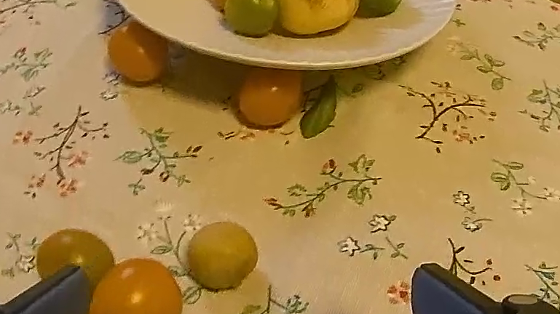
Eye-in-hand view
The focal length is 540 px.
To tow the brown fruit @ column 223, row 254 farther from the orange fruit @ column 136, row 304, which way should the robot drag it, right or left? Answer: right
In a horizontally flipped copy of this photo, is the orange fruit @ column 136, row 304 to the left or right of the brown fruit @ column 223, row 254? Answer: right
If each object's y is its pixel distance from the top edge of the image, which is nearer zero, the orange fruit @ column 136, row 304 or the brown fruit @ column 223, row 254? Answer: the brown fruit
